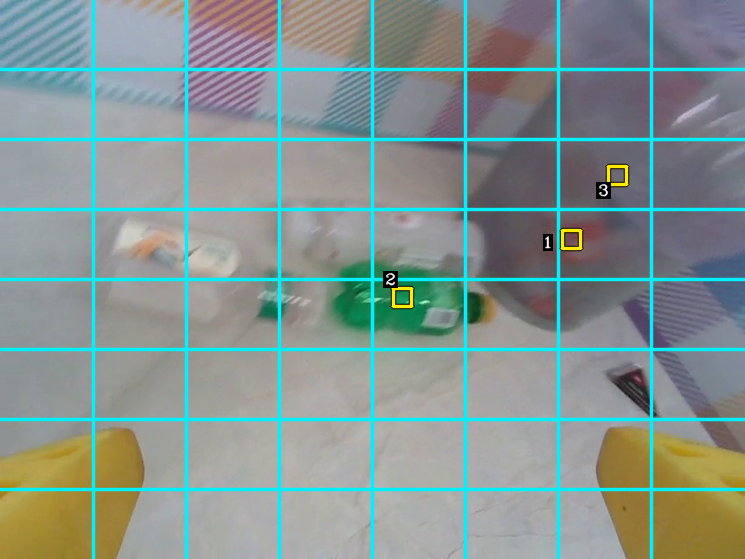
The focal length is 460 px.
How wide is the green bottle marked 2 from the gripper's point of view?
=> ~5.6cm
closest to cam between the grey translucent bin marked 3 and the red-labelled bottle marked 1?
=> the grey translucent bin
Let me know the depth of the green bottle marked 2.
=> ~38.3cm
